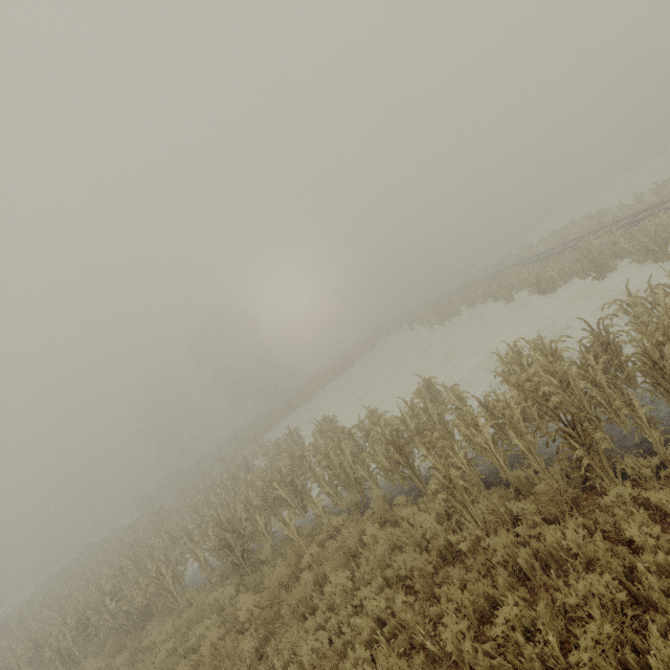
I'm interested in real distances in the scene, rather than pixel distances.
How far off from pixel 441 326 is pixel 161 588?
81.5 ft

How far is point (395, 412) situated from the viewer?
669 inches

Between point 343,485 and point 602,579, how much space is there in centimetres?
819

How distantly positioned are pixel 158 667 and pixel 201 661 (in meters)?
1.83

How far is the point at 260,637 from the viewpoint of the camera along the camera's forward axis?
7.40 metres

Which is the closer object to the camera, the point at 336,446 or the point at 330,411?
the point at 336,446

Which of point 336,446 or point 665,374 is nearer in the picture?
point 665,374

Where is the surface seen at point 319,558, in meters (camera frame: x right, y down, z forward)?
(-0.39, 5.78, 8.66)

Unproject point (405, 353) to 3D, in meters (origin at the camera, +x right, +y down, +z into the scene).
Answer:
(6.29, 1.63, 29.80)

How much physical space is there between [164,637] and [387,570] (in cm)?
785

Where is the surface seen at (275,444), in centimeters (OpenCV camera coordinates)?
(-355, 656, 2008)

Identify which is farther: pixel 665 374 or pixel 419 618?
pixel 665 374

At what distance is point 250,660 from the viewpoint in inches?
290

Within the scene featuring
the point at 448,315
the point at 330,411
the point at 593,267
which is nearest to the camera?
the point at 593,267

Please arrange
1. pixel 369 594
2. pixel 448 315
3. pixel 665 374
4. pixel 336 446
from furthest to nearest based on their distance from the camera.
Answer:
pixel 448 315 > pixel 336 446 > pixel 369 594 > pixel 665 374

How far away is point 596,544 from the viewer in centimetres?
466

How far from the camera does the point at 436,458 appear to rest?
7902 millimetres

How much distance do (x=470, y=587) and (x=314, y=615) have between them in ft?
13.1

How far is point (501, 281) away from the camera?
2395 centimetres
